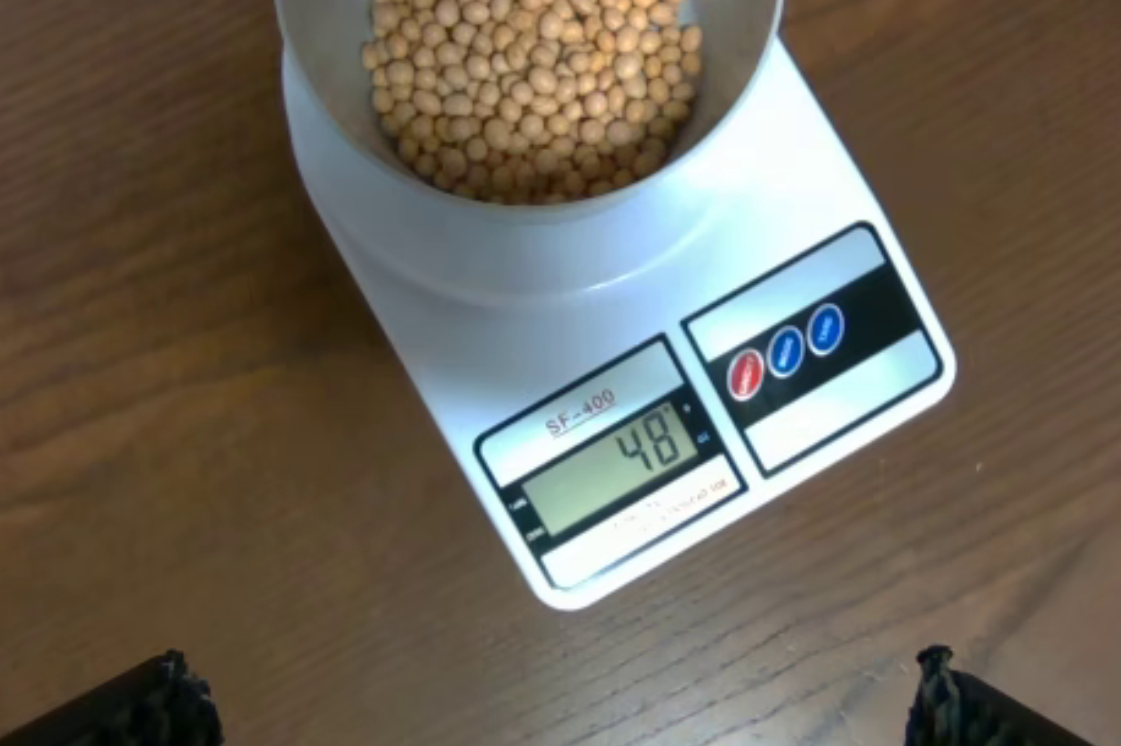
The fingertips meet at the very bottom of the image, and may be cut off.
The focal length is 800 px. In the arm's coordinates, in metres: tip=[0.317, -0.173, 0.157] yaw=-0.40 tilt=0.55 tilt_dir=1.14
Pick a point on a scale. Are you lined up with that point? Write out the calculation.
Scale: pixel (666, 346)
Going straight down, the gripper lands at: (553, 590)
Error right in the image ≈ 0.034 m
Error up in the image ≈ 0.075 m
Image right, in the arm's axes = (cos(yaw), sin(yaw)) = (cos(-0.40), sin(-0.40)) = (0.921, -0.389)
Image up, in the arm's axes = (-sin(yaw), cos(yaw)) = (0.389, 0.921)
Move = error right · image right + error up · image up = 0.034 · (0.921, -0.389) + 0.075 · (0.389, 0.921) = (0.060, 0.056) m
Target = tip + move = (0.317, -0.173) + (0.060, 0.056) = (0.377, -0.117) m
Distance to move = √(0.060² + 0.056²) = 0.082 m
Lined up (within 0.02 m)? 0.082 ≥ 0.02, so no
